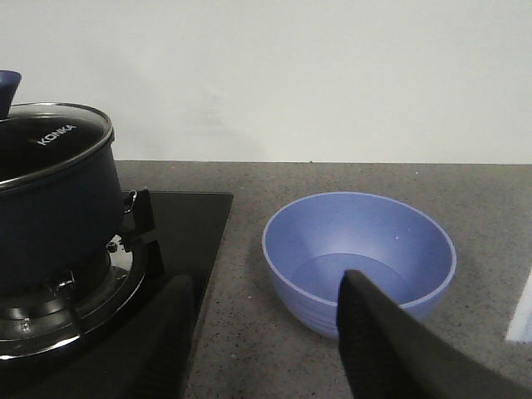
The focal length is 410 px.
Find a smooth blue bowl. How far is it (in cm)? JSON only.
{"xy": [326, 234], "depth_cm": 40.0}
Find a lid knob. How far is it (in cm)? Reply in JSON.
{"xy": [10, 78], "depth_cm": 29.3}
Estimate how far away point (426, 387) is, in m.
0.062
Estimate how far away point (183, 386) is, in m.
0.298
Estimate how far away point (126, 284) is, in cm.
37.6
